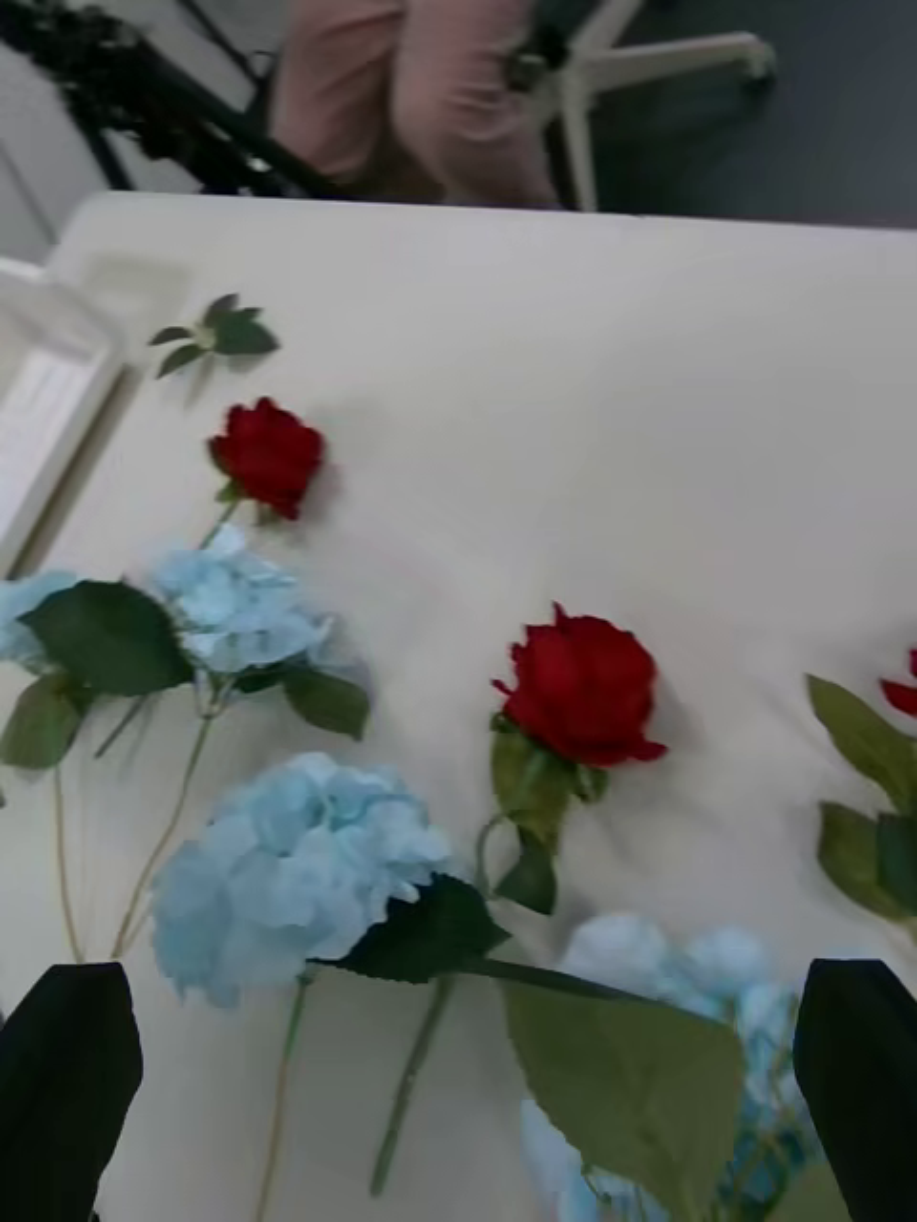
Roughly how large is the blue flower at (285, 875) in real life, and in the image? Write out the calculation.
Physical span ≈ 15.4 cm
Endpoints: (162, 971), (402, 785)
Span in the image = √((402 − 162)² + (971 − 785)²) = 304 px
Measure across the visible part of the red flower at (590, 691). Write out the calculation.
Physical span ≈ 7.3 cm
Endpoints: (510, 651), (646, 719)
Span in the image = √((646 − 510)² + (719 − 651)²) = 152 px
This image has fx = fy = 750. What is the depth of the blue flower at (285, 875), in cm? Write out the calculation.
Depth = focal length × physical span ÷ span in the image = 750 × 15.4 ÷ 304 = 38.0 cm
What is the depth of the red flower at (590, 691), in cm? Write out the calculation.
Depth = focal length × physical span ÷ span in the image = 750 × 7.3 ÷ 152 = 36.0 cm
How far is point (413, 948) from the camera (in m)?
0.341
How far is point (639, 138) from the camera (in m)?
2.008
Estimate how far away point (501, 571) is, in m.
0.454
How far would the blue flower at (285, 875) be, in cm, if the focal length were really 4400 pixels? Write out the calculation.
Depth = focal length × physical span ÷ span in the image = 4400 × 15.4 ÷ 304 = 222.9 cm
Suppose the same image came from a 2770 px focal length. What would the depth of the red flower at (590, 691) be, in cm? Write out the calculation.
Depth = focal length × physical span ÷ span in the image = 2770 × 7.3 ÷ 152 = 133.0 cm
